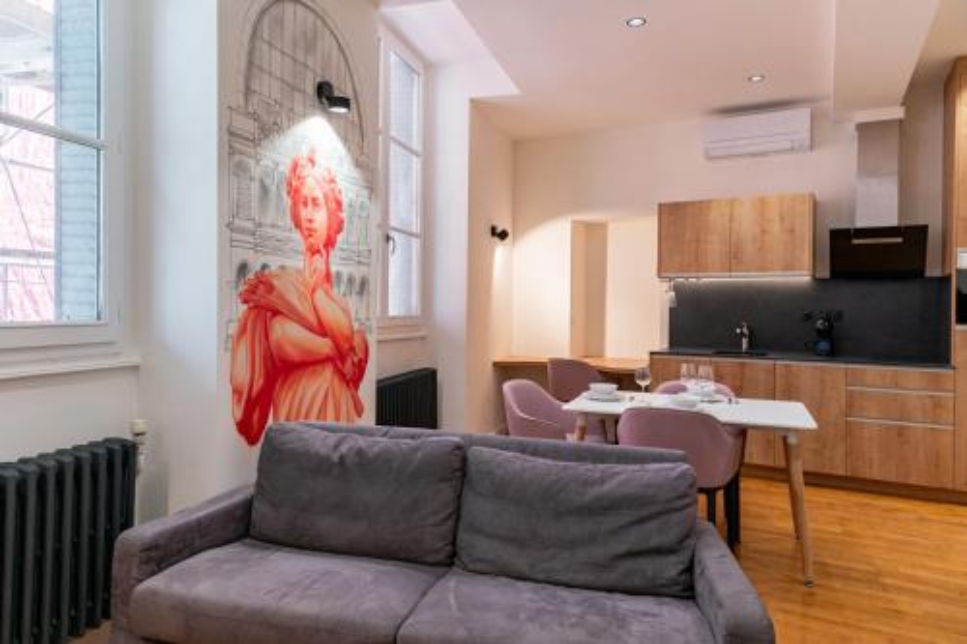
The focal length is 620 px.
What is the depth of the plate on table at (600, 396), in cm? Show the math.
Edges: (582, 396), (622, 396)
True size: about 22.9 cm
Size in pixels = 622 - 582 = 40 px
Distance = focal length * true size / size in pixels = 620 * 22.9 / 40 = 354.9 cm
